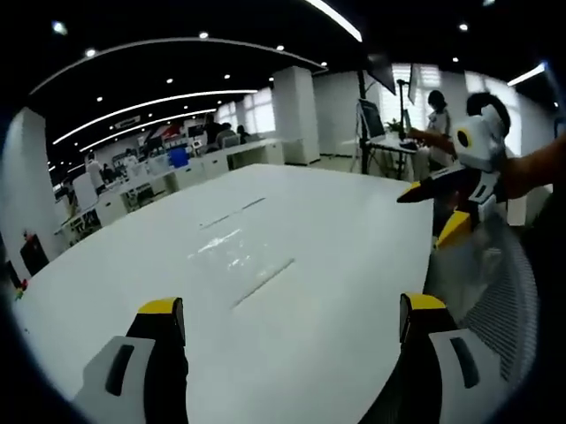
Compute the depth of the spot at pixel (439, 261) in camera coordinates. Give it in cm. Along the camera's viewing axis, the spot at pixel (439, 261) is 27.6cm out.
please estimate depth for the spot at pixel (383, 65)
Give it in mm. Seen from the camera, the spot at pixel (383, 65) lies at a depth of 727mm.
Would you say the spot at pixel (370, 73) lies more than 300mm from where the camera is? yes
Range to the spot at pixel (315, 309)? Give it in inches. Looking through the camera, the spot at pixel (315, 309) is about 10.3in away.
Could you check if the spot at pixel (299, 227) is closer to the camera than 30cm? no
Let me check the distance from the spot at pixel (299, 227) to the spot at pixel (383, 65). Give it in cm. The spot at pixel (299, 227) and the spot at pixel (383, 65) are 105.4cm apart.
